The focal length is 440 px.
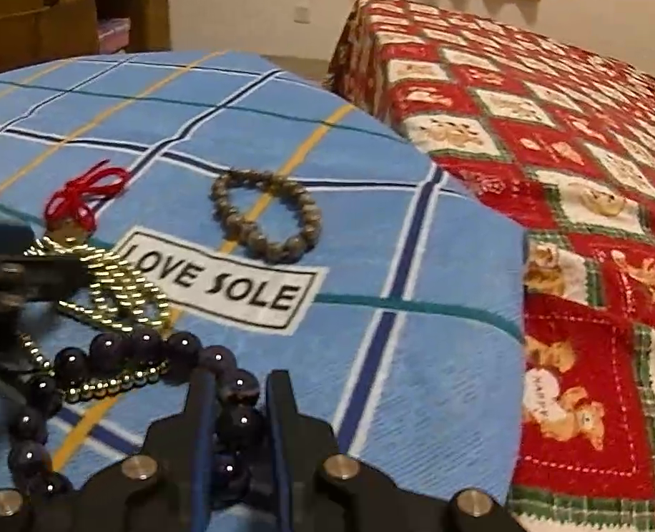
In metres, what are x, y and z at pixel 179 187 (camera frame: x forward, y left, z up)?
(0.220, 0.077, 0.042)

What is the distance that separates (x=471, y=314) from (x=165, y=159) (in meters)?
0.186

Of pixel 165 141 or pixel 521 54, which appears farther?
pixel 521 54

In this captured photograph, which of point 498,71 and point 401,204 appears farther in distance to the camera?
point 498,71

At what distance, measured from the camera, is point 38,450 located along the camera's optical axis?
0.102 meters

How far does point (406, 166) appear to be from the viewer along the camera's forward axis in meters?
0.245

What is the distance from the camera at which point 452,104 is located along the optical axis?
41.3cm

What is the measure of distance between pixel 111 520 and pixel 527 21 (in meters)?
2.488

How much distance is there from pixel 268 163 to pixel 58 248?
0.405 ft

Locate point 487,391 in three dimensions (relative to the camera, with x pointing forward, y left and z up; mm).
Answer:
(131, -53, -39)

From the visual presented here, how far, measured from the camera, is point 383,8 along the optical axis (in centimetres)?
91.6

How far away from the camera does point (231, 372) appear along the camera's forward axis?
0.130 metres

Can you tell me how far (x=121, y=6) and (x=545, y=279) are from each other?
1.937 metres

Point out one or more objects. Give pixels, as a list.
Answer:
- purple bracelet (134, 348)

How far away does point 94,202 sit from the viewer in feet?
0.676

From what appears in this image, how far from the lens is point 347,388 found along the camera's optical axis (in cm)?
13.2

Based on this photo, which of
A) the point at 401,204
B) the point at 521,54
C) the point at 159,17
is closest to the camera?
the point at 401,204

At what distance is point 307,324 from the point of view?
0.507 ft
